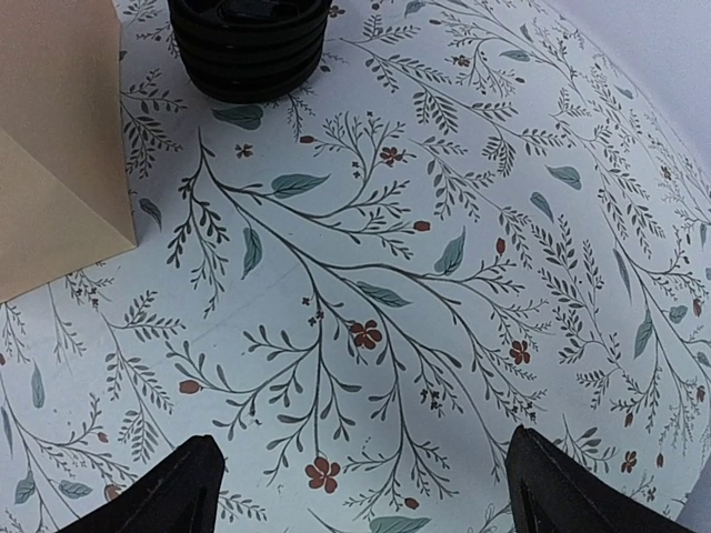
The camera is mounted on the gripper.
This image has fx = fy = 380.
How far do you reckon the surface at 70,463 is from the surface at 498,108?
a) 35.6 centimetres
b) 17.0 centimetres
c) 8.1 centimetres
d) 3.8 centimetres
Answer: a)
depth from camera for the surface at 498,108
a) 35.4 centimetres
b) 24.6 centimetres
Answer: b)
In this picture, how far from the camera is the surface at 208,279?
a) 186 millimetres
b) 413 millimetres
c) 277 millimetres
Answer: a)
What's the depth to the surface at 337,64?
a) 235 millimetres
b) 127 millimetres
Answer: a)
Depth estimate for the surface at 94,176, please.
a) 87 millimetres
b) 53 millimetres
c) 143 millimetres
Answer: c)
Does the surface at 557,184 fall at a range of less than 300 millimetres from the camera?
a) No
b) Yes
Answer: b)
